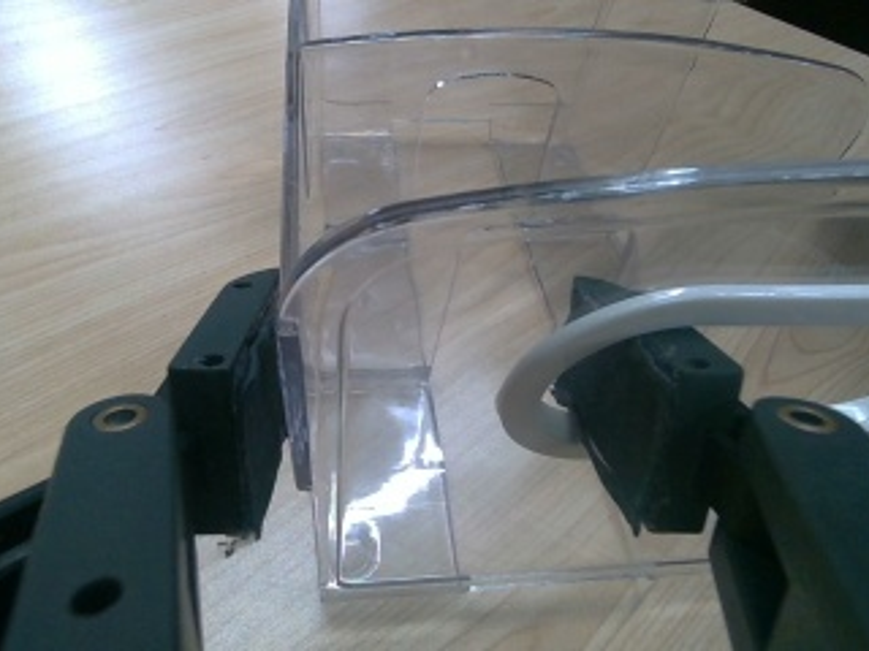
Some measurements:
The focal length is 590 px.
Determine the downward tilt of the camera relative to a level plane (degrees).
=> 50°
